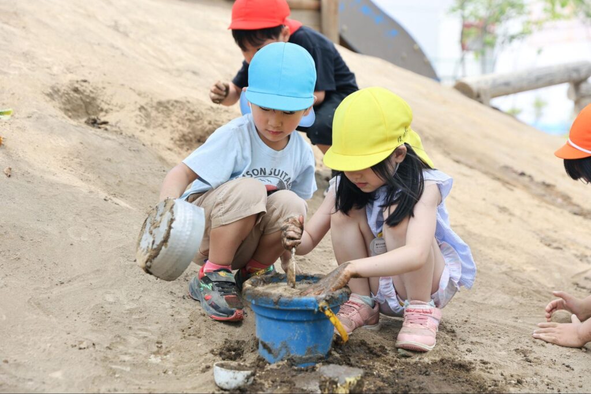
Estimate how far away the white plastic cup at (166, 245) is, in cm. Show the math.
Edge pixels: (187, 201), (153, 276)
Real size ~ 26.8 cm
Apparent size = sqrt((187 - 153)**2 + (276 - 201)**2) = 82 px
Focal length ~ 640 px
Distance = focal length * real size / apparent size = 640 * 26.8 / 82 = 209.2 cm
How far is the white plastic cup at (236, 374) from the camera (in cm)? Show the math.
Edge pixels: (212, 374), (254, 374)
Real size ~ 12.4 cm
Apparent size = 254 - 212 = 42 px
Distance = focal length * real size / apparent size = 640 * 12.4 / 42 = 189.0 cm
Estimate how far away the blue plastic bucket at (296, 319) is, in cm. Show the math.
Edge pixels: (242, 293), (350, 293)
Real size ~ 34.3 cm
Apparent size = 350 - 242 = 108 px
Distance = focal length * real size / apparent size = 640 * 34.3 / 108 = 203.3 cm
